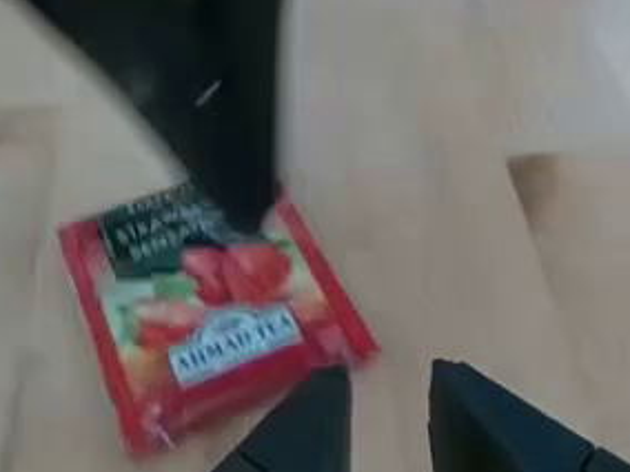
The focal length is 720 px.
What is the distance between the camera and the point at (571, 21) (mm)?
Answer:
275 millimetres
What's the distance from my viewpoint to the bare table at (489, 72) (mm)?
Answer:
257 millimetres
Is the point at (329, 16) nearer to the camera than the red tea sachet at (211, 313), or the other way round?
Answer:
The red tea sachet at (211, 313)
